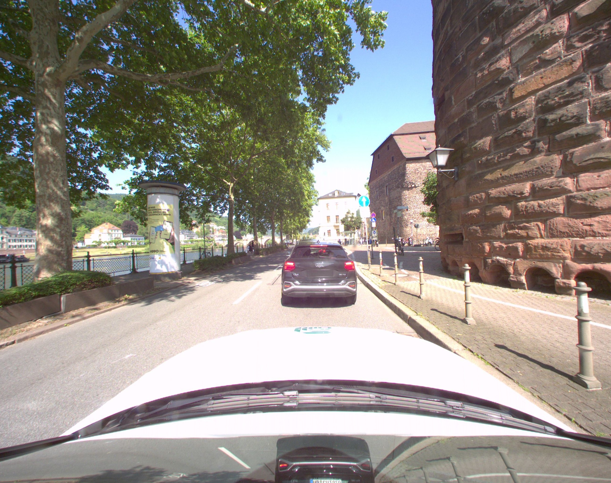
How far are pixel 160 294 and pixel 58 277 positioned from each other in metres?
2.58

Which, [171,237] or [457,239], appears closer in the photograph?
[457,239]

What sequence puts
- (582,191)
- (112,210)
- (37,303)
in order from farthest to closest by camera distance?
(112,210) > (37,303) > (582,191)

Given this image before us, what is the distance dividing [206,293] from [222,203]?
814 inches

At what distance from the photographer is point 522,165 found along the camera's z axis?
196 inches

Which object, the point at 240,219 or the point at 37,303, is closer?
the point at 37,303

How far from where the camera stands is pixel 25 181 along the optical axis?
10.2 m

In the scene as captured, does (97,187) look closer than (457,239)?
No

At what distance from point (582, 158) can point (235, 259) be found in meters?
17.1

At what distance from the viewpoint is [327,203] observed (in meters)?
69.2

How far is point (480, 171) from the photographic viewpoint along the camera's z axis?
19.1 ft

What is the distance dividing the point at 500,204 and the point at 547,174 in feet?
3.16

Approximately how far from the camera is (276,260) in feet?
58.7

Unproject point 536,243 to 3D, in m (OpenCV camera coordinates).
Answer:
(4.76, 0.08, 4.80)

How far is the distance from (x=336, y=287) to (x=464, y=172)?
15.8ft

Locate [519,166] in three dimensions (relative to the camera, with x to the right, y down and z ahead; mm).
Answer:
(4596, -1600, 5007)

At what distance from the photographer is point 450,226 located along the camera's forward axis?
7.07m

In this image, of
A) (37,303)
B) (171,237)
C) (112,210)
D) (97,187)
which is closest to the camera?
(37,303)

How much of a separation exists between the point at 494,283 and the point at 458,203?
2.26 meters

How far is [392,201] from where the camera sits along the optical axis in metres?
43.7

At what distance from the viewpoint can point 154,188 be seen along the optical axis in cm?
988

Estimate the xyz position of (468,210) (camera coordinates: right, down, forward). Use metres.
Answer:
(4.31, -0.80, 6.22)

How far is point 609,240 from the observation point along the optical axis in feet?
13.3
